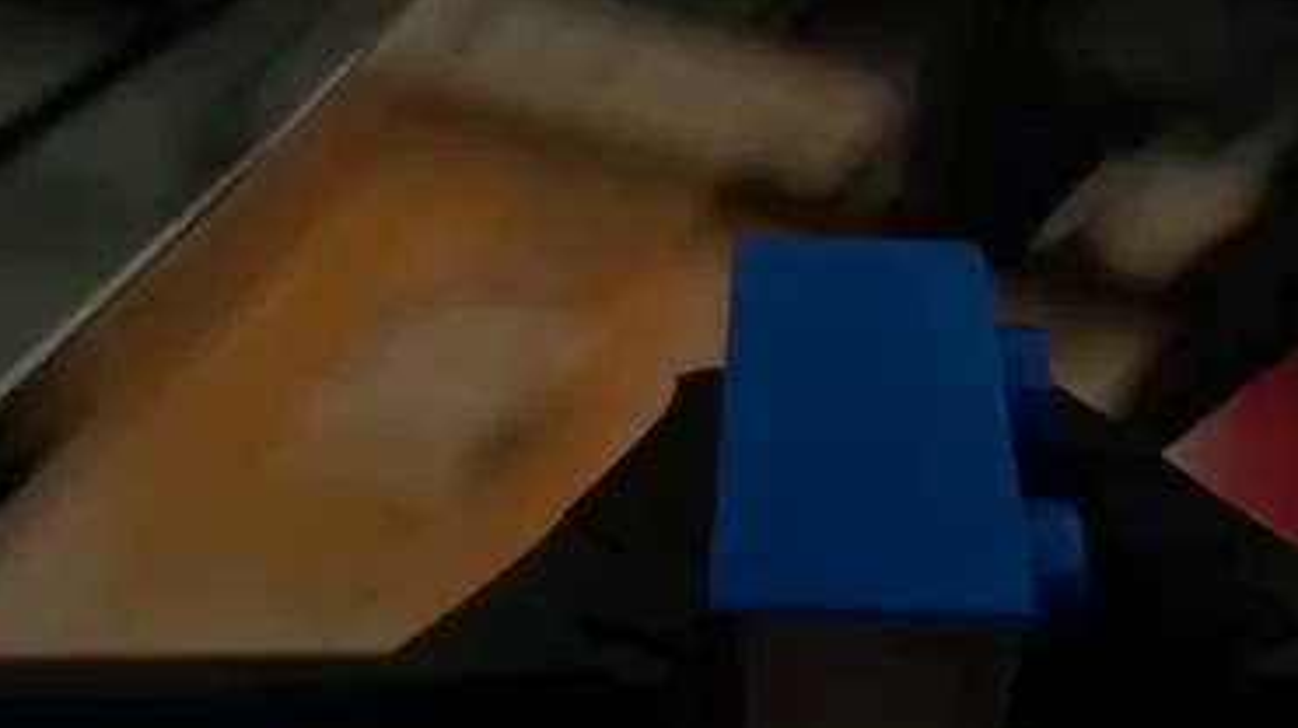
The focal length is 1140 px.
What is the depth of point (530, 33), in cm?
77.9
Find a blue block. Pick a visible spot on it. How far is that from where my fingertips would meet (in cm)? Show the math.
Where the fingertips would meet: pixel (882, 439), depth ≈ 11.0 cm
Blue block: pixel (865, 477), depth ≈ 7.1 cm
Forward = object depth − fingertip depth = 7.1 − 11.0 = -3.9 cm
Right of the fingertips ≈ -0.5 cm
Down from the fingertips ≈ -0.4 cm
Total distance = √(forward² + right² + down²) = √((-3.9)² + (-0.5)² + (-0.4)²) = 4.0 cm
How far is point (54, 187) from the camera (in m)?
1.80
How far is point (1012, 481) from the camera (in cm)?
7.2
